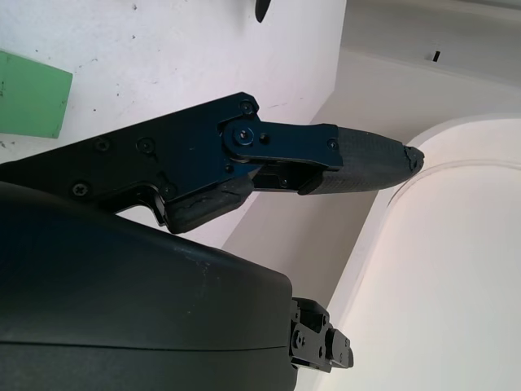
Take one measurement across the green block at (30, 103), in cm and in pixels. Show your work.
Physical size ≈ 4.9 cm
Edge pixels: (27, 135), (36, 62)
Size in pixels = √((36 - 27)² + (135 - 62)²) = 74 px
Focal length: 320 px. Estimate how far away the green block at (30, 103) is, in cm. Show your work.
Depth = focal length · physical size / size in pixels = 320 · 4.9 / 74 = 21.2 cm
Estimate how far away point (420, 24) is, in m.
1.697
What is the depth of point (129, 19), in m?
0.303
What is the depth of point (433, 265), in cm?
94.3
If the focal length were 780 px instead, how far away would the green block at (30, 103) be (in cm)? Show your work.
Depth = focal length · physical size / size in pixels = 780 · 4.9 / 74 = 51.6 cm
